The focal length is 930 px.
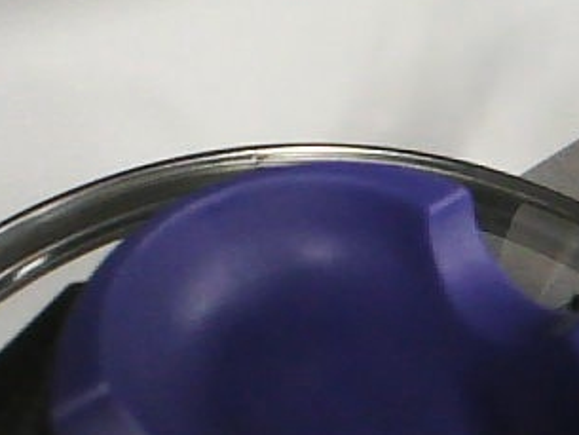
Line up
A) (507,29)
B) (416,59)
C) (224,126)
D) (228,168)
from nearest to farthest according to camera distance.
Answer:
1. (228,168)
2. (224,126)
3. (416,59)
4. (507,29)

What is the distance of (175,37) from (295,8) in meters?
0.07

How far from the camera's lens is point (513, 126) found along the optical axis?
654 millimetres

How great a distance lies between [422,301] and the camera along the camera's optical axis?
0.11 meters

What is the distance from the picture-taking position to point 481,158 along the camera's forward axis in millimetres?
641

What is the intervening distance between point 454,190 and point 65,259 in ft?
0.28

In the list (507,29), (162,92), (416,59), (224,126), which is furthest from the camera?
(507,29)

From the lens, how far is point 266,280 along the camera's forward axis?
115 mm

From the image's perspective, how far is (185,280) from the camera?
11.2 cm

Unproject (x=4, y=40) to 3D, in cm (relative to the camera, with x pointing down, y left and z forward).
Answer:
(-6.7, 10.7, 35.5)

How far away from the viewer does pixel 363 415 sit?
10.7 cm

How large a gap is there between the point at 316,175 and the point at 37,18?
0.884 ft

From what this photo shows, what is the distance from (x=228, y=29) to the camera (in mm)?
429

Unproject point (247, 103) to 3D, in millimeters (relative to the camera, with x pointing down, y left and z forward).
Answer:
(-56, 21, 458)

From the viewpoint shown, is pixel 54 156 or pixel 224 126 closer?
pixel 54 156

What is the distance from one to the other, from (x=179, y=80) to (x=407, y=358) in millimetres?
327

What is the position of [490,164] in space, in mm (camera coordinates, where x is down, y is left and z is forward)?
(-37, -141, 653)

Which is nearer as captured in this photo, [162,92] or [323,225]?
[323,225]

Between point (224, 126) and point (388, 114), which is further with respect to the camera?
point (388, 114)

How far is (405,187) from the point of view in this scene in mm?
119

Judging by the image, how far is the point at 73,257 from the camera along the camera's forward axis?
177mm

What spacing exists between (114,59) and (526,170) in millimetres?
394

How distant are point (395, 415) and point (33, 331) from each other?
0.04m
